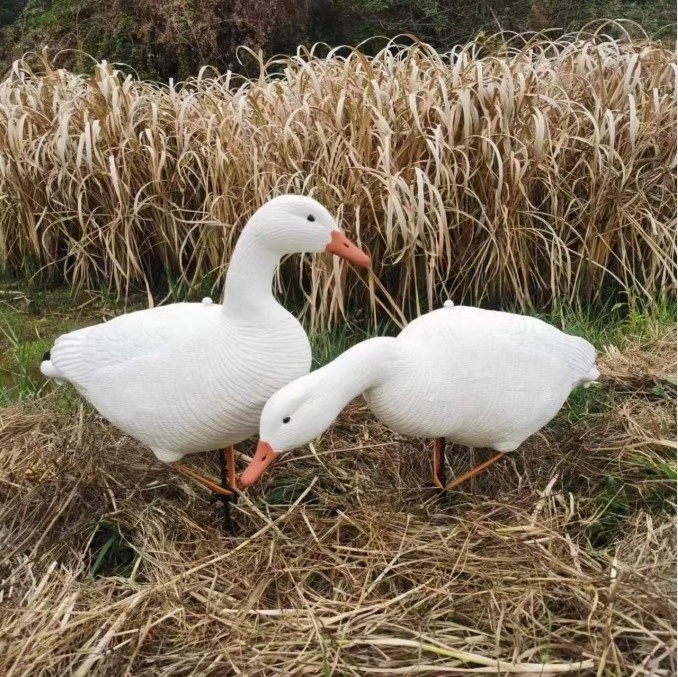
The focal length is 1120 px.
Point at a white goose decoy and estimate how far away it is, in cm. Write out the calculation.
Pixel: (438, 385)
Endpoints: (261, 418), (594, 355)
Size in the image = √((594 − 261)² + (418 − 355)²) = 339 px
Actual size ≈ 57.0 cm
Depth = focal length × actual size / size in the image = 1120 × 57.0 / 339 = 188.3 cm
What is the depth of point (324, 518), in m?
2.09
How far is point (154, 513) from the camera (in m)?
2.11
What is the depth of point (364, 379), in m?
1.82
